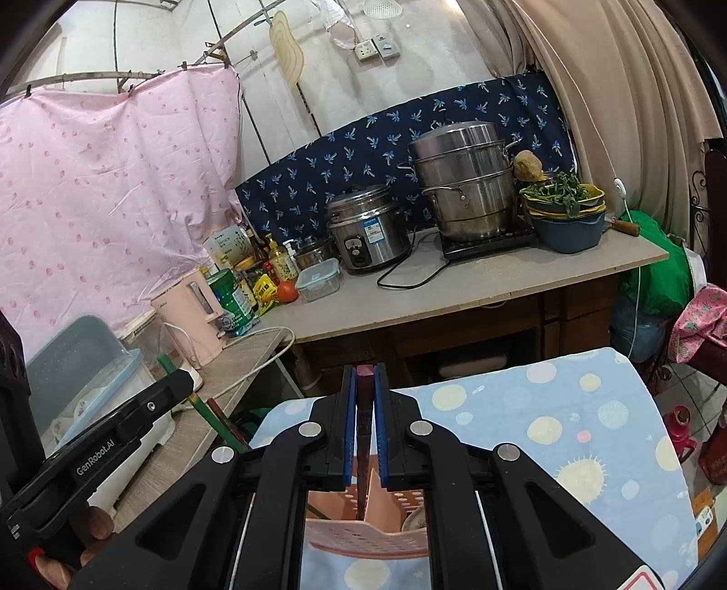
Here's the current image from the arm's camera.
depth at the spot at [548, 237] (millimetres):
603
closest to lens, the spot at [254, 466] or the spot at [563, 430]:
spot at [254, 466]
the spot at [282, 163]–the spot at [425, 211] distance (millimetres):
640
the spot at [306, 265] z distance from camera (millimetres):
1110
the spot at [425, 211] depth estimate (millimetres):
1095
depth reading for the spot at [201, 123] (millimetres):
874
